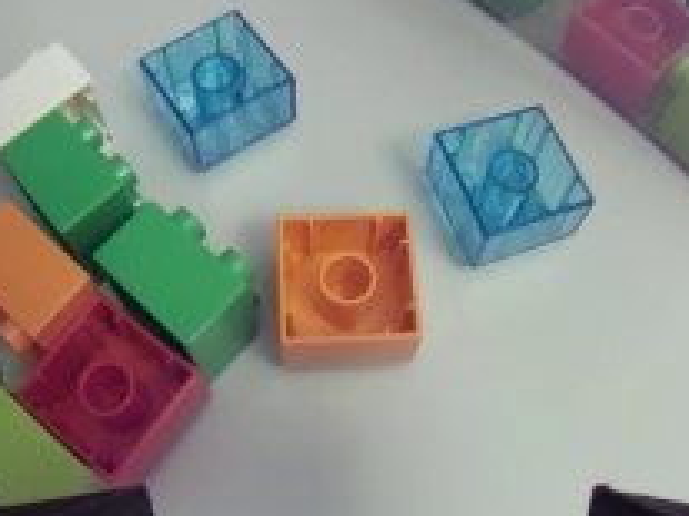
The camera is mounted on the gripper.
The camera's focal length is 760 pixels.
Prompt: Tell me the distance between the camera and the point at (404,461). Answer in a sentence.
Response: It's roughly 6.9 in from the lens.

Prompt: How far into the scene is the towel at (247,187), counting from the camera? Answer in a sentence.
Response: I can't tell, because I don't see any towel.

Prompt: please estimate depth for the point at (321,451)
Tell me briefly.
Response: Looks like 7.0 in.

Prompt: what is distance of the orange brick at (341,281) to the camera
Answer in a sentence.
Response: It's about 7.1 in away.

